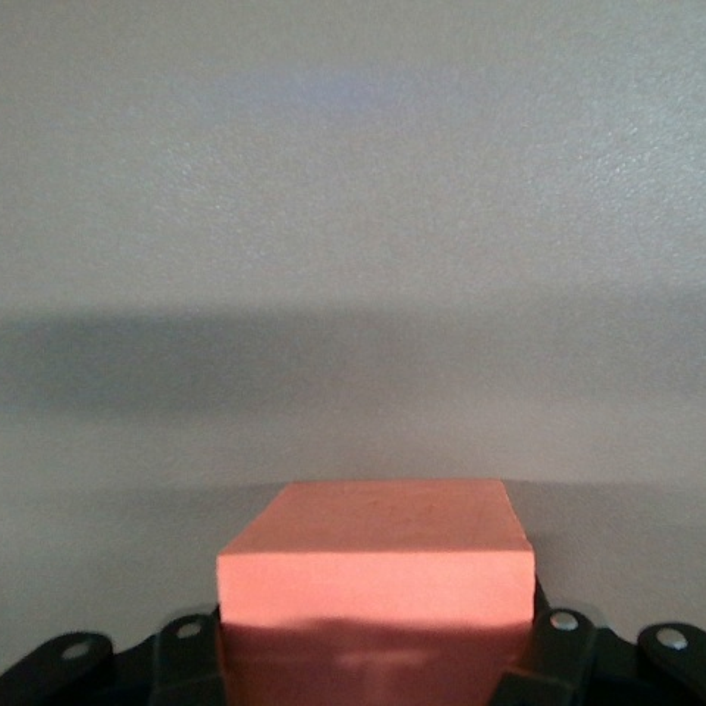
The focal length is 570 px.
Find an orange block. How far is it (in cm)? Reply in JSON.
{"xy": [369, 592], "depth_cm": 10.7}
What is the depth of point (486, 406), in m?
0.16
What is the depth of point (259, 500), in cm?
17.0
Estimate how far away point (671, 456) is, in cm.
16.1
